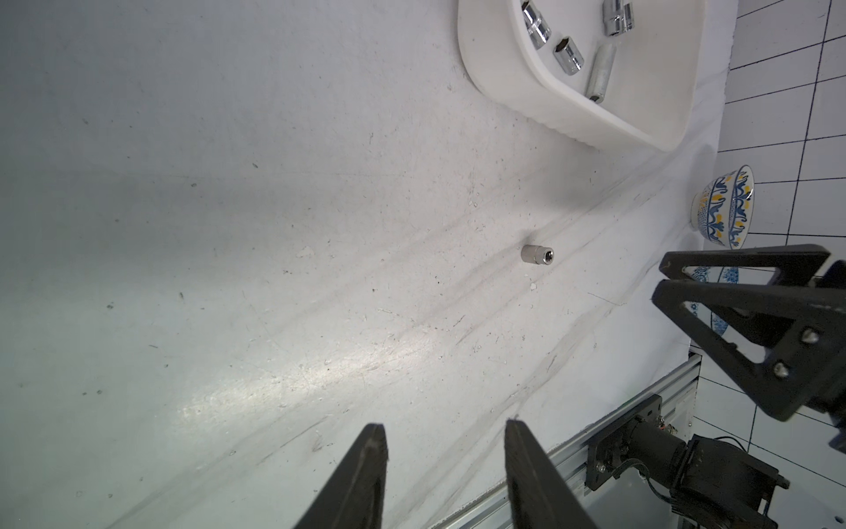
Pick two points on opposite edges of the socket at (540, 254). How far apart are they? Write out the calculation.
Physical size ≈ 2.8 cm
Edge pixels: (521, 252), (553, 257)
Size in pixels = sqrt((553 - 521)^2 + (257 - 252)^2) = 32 px
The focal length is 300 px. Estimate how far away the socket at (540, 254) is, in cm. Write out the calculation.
Distance from the camera = focal length * physical size / size in pixels = 300 * 2.8 / 32 = 26.2 cm
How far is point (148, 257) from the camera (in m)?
0.134
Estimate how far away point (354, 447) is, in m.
0.080
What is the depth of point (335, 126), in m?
0.171
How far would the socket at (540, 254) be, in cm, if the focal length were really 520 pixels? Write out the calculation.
Distance from the camera = focal length * physical size / size in pixels = 520 * 2.8 / 32 = 45.5 cm
